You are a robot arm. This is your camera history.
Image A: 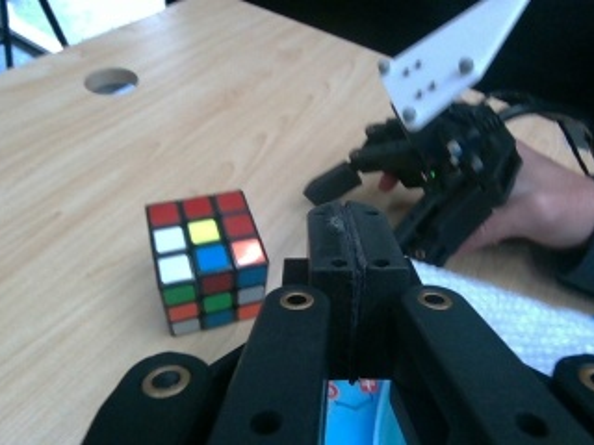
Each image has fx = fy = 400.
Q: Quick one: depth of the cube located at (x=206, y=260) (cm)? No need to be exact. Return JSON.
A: {"value_cm": 21}
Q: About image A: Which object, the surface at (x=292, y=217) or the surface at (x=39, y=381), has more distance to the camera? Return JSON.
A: {"value": "surface at (x=292, y=217)"}
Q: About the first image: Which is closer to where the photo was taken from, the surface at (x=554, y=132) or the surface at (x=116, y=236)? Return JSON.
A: {"value": "surface at (x=116, y=236)"}
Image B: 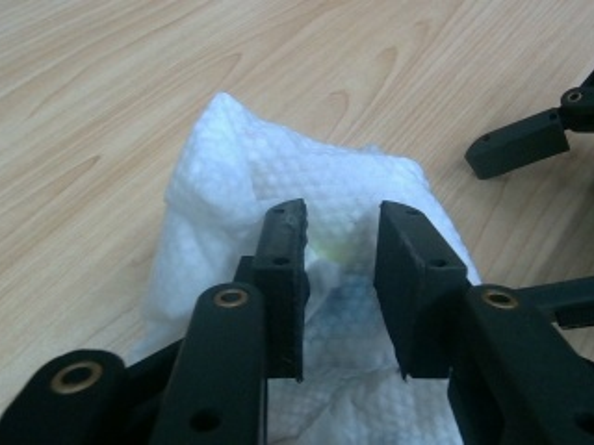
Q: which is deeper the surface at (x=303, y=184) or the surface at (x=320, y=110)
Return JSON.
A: {"value": "surface at (x=320, y=110)"}
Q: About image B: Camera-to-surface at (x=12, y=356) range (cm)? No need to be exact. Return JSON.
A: {"value_cm": 15}
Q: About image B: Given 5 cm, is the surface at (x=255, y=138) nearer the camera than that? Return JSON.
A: {"value": false}
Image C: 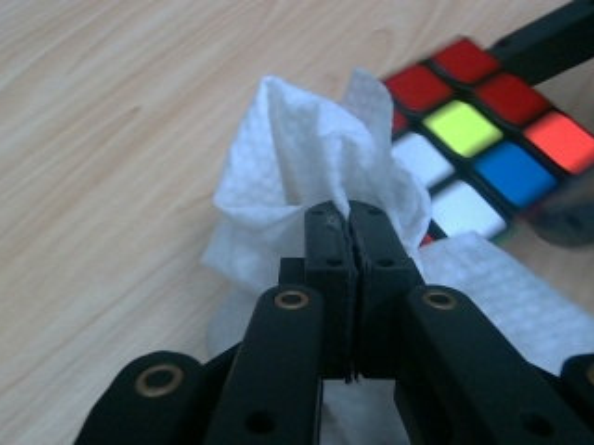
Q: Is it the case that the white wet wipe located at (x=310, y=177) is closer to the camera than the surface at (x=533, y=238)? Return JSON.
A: {"value": true}
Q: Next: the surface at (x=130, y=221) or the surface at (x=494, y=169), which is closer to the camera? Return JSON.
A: {"value": "surface at (x=494, y=169)"}
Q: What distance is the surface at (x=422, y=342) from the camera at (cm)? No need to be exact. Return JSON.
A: {"value_cm": 6}
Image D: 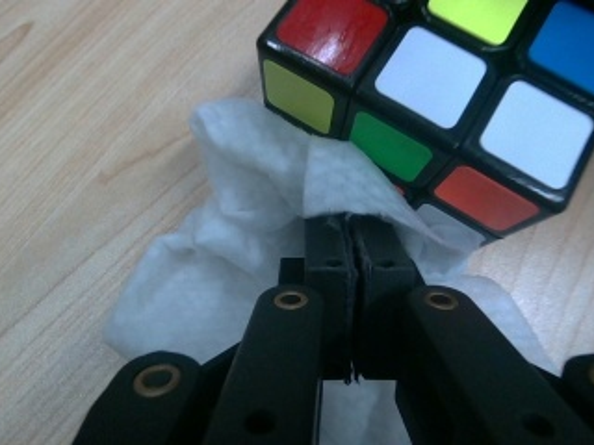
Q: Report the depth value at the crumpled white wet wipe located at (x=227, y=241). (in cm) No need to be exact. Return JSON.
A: {"value_cm": 10}
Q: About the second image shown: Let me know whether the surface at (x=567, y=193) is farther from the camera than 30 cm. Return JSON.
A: {"value": false}
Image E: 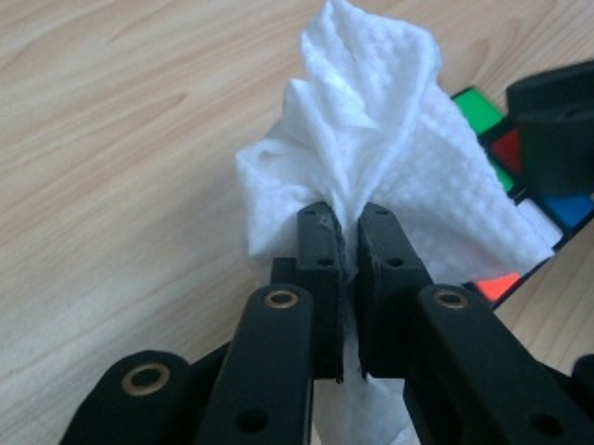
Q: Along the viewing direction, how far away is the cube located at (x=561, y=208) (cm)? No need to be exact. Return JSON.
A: {"value_cm": 11}
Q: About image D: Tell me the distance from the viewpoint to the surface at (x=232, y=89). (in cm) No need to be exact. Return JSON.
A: {"value_cm": 13}
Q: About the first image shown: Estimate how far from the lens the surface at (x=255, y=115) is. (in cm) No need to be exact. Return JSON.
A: {"value_cm": 38}
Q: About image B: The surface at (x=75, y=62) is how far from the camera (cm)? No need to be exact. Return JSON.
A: {"value_cm": 23}
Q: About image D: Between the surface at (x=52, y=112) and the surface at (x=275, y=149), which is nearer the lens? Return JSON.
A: {"value": "surface at (x=275, y=149)"}
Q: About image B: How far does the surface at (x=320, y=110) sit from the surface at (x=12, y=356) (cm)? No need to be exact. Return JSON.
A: {"value_cm": 17}
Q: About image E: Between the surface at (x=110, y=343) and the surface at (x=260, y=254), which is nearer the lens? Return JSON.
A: {"value": "surface at (x=260, y=254)"}
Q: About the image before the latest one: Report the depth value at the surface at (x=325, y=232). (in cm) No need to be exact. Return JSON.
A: {"value_cm": 8}
